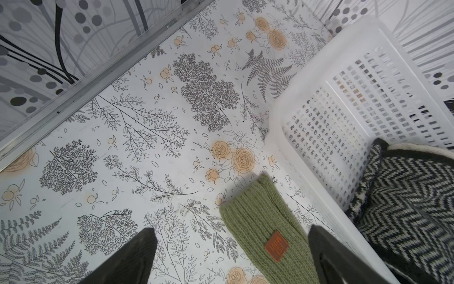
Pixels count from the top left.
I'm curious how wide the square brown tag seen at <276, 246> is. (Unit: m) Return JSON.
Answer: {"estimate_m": 0.032}
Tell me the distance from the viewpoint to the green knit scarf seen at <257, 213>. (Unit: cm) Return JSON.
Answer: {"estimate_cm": 24.9}
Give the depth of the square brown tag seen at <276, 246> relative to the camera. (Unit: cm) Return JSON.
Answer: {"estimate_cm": 24.8}
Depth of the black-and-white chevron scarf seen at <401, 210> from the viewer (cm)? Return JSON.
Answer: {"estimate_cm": 23.3}
